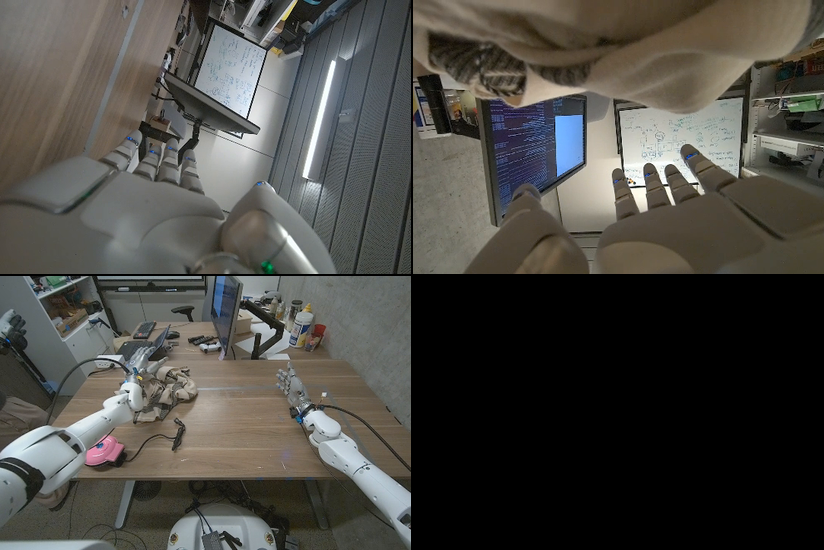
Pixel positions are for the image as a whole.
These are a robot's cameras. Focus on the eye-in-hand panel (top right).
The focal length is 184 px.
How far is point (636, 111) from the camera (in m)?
1.831
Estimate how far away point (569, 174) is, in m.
0.924
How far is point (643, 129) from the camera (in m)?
1.867
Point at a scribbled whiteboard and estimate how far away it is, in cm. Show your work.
Position in the image: (678, 132)
Edges: (622, 151), (740, 138)
Apparent size = sqrt((740 - 622)^2 + (151 - 138)^2) = 119 px
Physical size: about 114.8 cm
Distance = focal length * physical size / apparent size = 184 * 114.8 / 119 = 177.5 cm
